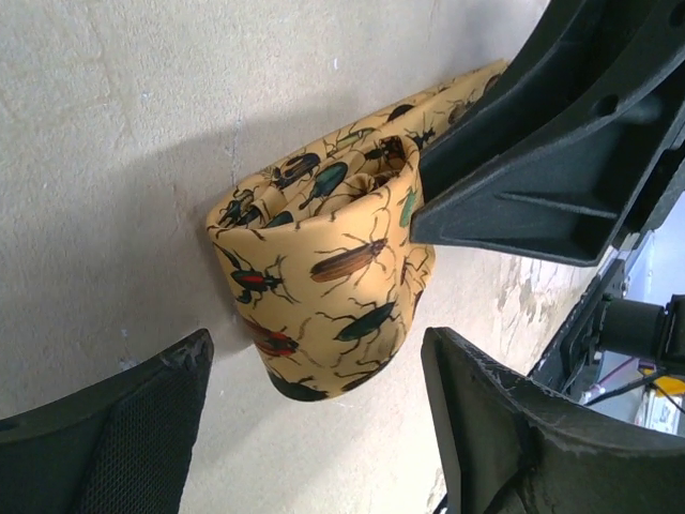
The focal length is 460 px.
1. What is the depth value of the loose roll @ x=328, y=277?
0.140 m.
2. Does the spot at x=558, y=448 sit beyond the 0.15 m mark from the camera?
No.
3. How far back from the lens is the spot at x=246, y=342?
0.177 m.
4. Work out whether the spot at x=405, y=43 or the spot at x=152, y=175 is the more distant one.
The spot at x=405, y=43.
